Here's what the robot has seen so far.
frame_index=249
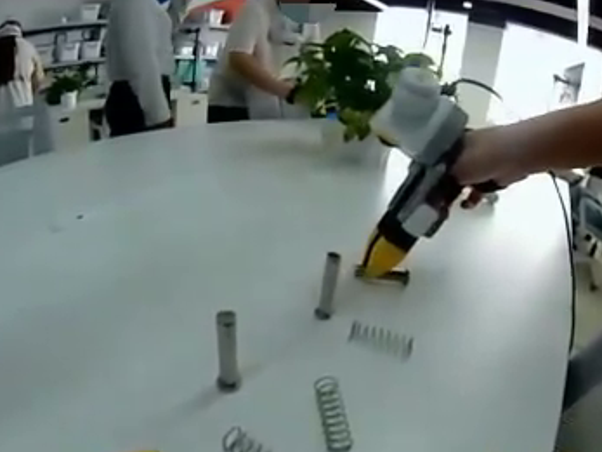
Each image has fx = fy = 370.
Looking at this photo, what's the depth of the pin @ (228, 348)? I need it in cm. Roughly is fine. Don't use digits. twenty-one centimetres
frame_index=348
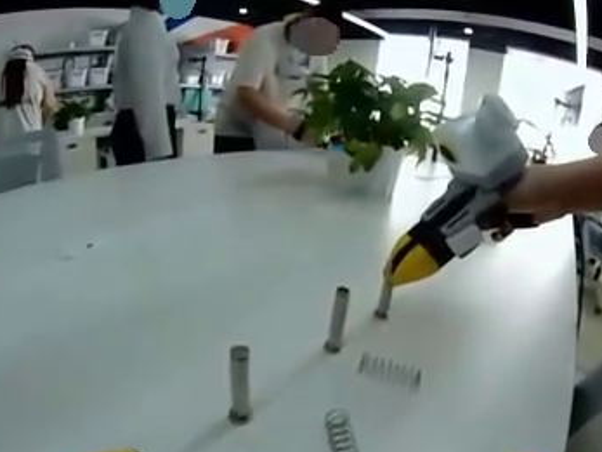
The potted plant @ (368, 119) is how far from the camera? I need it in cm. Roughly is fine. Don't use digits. eighty-one centimetres
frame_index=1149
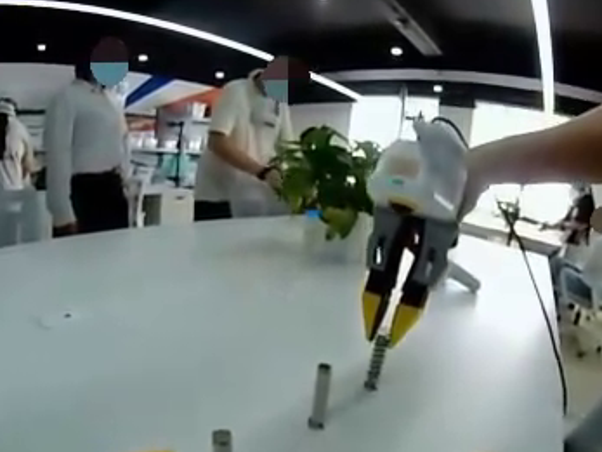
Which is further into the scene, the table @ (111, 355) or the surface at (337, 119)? the surface at (337, 119)
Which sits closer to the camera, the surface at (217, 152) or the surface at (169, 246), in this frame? the surface at (169, 246)
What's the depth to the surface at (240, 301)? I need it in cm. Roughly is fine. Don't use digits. fifty-six centimetres
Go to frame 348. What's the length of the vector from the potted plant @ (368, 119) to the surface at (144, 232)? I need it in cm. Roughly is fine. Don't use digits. fifty-four centimetres
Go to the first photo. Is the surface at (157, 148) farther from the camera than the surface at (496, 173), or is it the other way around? the surface at (157, 148)
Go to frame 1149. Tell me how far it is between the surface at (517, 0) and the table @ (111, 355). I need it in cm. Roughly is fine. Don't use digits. three hundred ninety-seven centimetres
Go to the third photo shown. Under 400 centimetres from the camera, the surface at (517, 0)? yep
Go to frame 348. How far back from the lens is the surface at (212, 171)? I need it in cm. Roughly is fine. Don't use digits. one hundred two centimetres
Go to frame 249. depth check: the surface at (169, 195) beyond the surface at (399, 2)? nope
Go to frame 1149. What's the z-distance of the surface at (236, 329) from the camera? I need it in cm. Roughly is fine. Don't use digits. forty-five centimetres
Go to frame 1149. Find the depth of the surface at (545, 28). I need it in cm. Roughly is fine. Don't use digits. two hundred twenty-nine centimetres
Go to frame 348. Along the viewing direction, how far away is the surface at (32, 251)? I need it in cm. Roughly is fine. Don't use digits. forty-four centimetres
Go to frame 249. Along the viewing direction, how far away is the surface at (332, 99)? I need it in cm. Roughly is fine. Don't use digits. eighty-three centimetres
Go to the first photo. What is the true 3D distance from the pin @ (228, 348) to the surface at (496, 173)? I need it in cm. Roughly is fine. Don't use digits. twenty-seven centimetres
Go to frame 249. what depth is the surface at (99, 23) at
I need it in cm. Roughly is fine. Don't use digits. three hundred seventy-three centimetres
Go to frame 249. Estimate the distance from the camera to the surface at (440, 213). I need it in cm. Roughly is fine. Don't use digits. thirty-one centimetres
